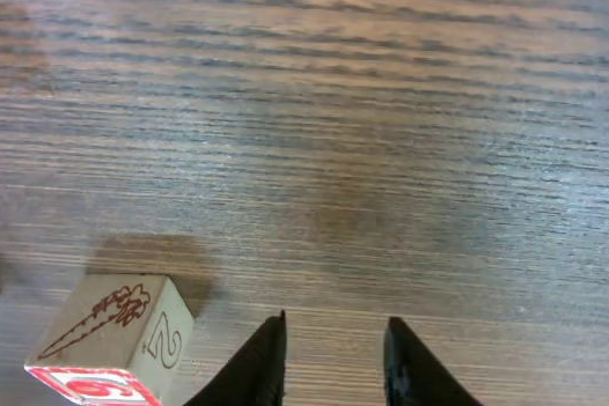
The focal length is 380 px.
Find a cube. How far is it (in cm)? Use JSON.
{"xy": [105, 357], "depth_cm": 10.0}
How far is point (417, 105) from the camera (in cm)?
7.5
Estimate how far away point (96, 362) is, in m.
0.100
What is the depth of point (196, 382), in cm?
17.8
